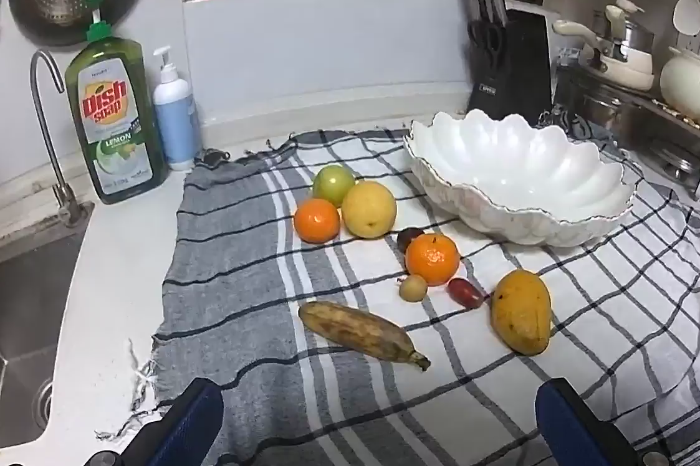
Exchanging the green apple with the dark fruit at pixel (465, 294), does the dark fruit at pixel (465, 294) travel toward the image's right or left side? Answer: Left.
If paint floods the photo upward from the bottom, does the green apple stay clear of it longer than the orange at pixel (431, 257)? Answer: Yes.
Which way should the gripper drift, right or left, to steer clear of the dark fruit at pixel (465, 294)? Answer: Left.
